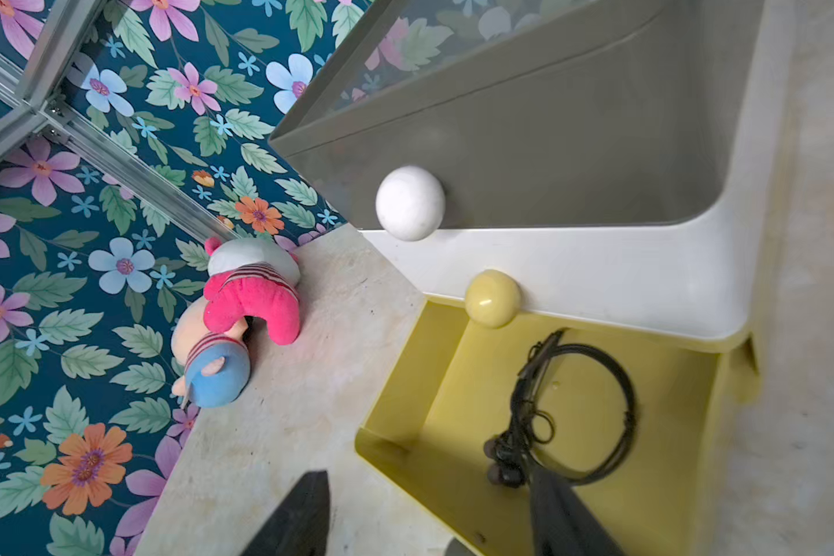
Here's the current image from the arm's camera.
Q1. Is the yellow tier at (422, 389) less than 400 mm from the gripper's fingertips? Return JSON.
A1. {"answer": true}

Q2. What is the depth gap between the gripper fingertips and the earbuds at (502, 469), along the approach direction only? Measure in mm. Return JSON.
A2. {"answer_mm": 106}

Q3. Where's the earbuds at (502, 469) relative to the claw, left or right? Return JSON.
A3. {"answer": "right"}

